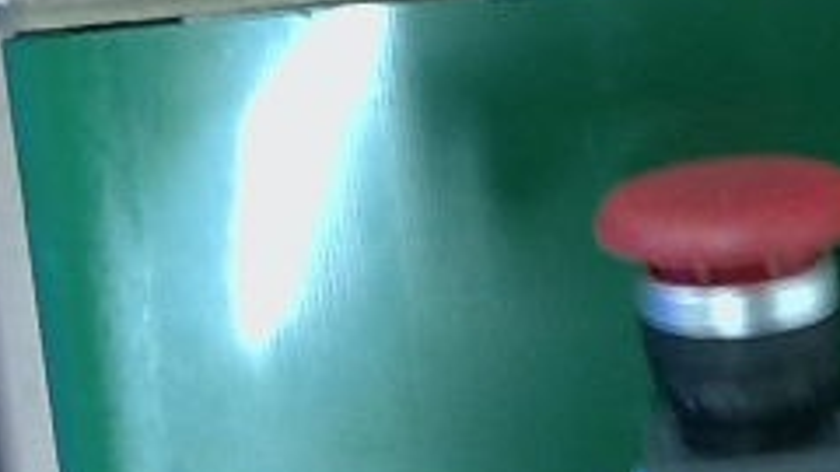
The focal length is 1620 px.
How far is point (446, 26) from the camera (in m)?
0.253
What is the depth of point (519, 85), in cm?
25.3
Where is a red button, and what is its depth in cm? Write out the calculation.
Position in the image: (712, 218)
Opposite edges: (730, 157), (739, 279)
Size in the image = sqrt((739 - 730)**2 + (279 - 157)**2) = 122 px
Real size ~ 1.9 cm
Distance from the camera = focal length * real size / size in the image = 1620 * 1.9 / 122 = 25.2 cm
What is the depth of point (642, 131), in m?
0.253
